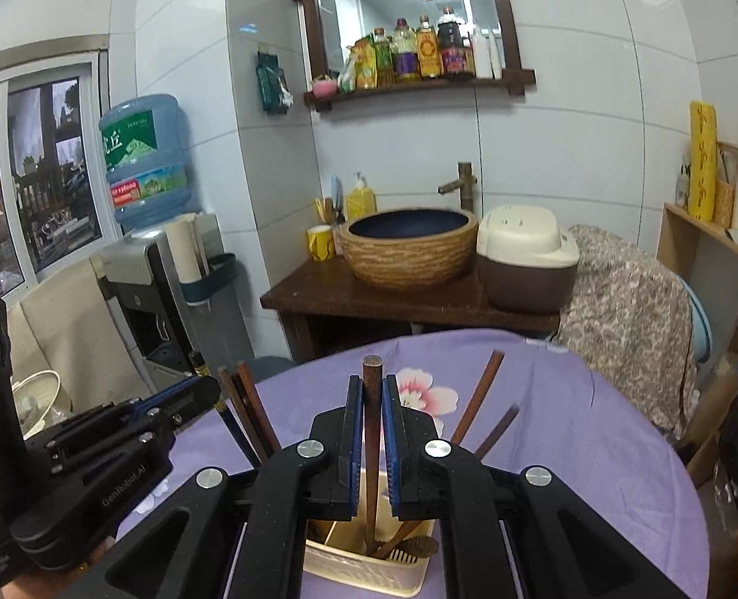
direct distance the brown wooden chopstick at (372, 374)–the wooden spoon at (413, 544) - 13.8 centimeters
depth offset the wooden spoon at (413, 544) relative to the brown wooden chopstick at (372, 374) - 4.6 centimeters
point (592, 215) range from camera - 88.4 centimeters
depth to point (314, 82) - 91.0 centimeters
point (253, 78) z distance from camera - 75.6 centimeters
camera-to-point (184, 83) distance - 72.3 centimeters
